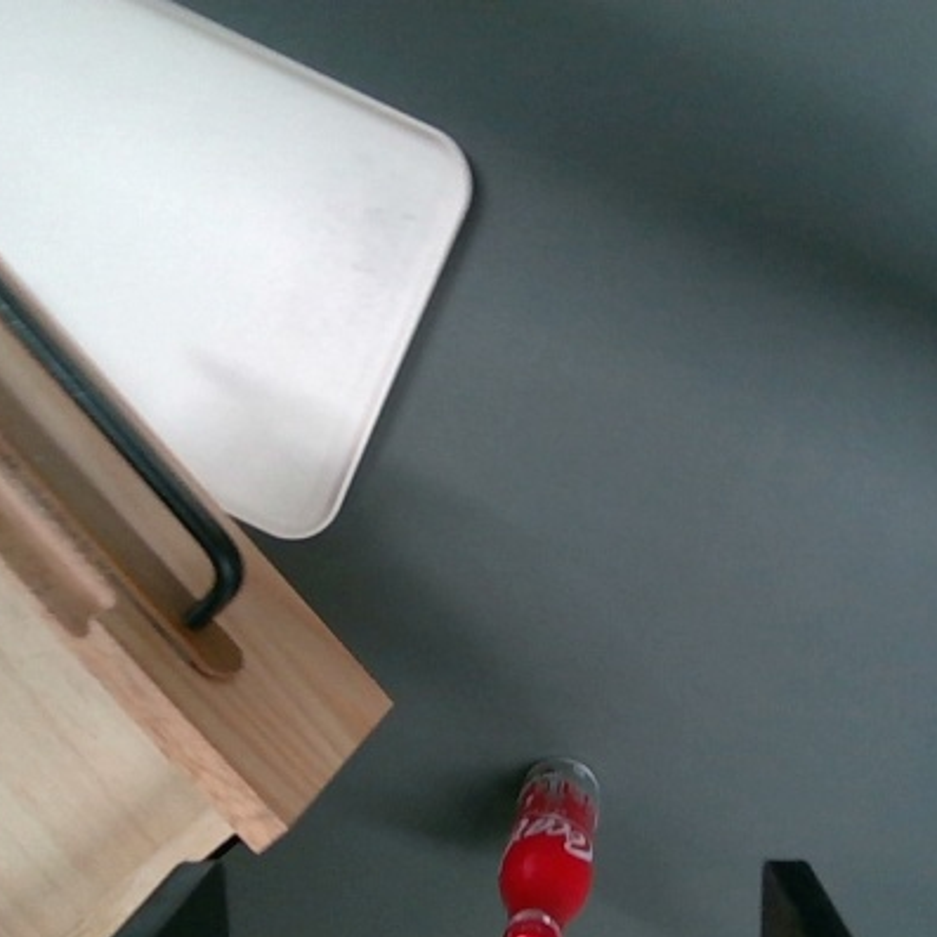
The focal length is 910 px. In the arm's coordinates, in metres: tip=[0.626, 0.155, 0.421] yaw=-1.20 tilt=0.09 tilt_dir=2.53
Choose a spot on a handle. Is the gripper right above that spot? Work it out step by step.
Handle: at (121, 433)
Going straight down, the gripper lands at: (582, 528)
Error right in the image: about -0.148 m
Error up in the image: about 0.072 m
Image right, in the arm's axes = (cos(yaw), sin(yaw)) = (cos(-1.20), sin(-1.20)) = (0.362, -0.932)
Image up, in the arm's axes = (-sin(yaw), cos(yaw)) = (0.932, 0.362)
Move = error right * image right + error up * image up = -0.148 * (0.362, -0.932) + 0.072 * (0.932, 0.362) = (0.014, 0.164) m
Goal = tip + move = (0.626, 0.155) + (0.014, 0.164) = (0.640, 0.319) m
Length of the move = sqrt(0.014^2 + 0.164^2) = 0.165 m
Lined up (within 0.02 m)? 0.165 >= 0.02, so no
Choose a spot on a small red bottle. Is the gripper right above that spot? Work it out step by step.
Small red bottle: at (553, 853)
Going straight down, the gripper lands at: (582, 528)
Error right in the image: about -0.014 m
Error up in the image: about -0.163 m
Image right, in the arm's axes = (cos(yaw), sin(yaw)) = (cos(-1.20), sin(-1.20)) = (0.362, -0.932)
Image up, in the arm's axes = (-sin(yaw), cos(yaw)) = (0.932, 0.362)
Move = error right * image right + error up * image up = -0.014 * (0.362, -0.932) + (-0.163) * (0.932, 0.362) = (-0.157, -0.046) m
Goal = tip + move = (0.626, 0.155) + (-0.157, -0.046) = (0.469, 0.109) m
Length of the move = sqrt((-0.157)^2 + (-0.046)^2) = 0.164 m
Lined up (within 0.02 m)? 0.164 >= 0.02, so no
